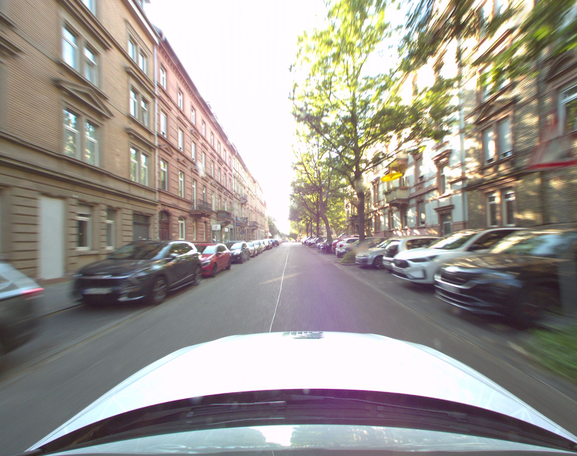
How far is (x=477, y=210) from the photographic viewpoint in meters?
14.3

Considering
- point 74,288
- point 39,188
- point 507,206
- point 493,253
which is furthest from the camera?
point 507,206

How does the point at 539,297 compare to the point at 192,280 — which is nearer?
the point at 539,297

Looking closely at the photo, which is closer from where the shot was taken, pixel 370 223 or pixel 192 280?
pixel 192 280

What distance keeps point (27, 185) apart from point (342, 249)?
48.0 ft

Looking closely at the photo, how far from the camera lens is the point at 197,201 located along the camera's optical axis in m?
24.6

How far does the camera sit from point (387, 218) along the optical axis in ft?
94.5

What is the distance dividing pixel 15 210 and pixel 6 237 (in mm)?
864

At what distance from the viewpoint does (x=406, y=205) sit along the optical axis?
23633 millimetres

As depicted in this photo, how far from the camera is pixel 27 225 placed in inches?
343

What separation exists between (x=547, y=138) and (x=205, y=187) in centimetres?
2708

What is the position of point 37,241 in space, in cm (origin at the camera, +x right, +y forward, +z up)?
(-860, 903, -47)

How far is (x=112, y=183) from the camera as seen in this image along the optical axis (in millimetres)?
12995

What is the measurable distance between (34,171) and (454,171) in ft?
69.0

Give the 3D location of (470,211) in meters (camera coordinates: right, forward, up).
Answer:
(11.13, 14.91, 1.00)

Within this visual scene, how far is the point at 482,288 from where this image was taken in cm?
381

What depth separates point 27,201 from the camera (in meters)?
8.70

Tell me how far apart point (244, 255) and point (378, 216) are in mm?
20119

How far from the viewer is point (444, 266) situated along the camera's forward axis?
4786 mm

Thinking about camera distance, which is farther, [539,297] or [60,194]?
[60,194]

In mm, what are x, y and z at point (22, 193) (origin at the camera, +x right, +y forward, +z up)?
(-8636, 8625, 1082)

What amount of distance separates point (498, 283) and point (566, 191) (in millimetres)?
10321

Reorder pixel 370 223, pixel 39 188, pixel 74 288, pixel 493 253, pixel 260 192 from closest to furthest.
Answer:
pixel 493 253, pixel 74 288, pixel 39 188, pixel 370 223, pixel 260 192
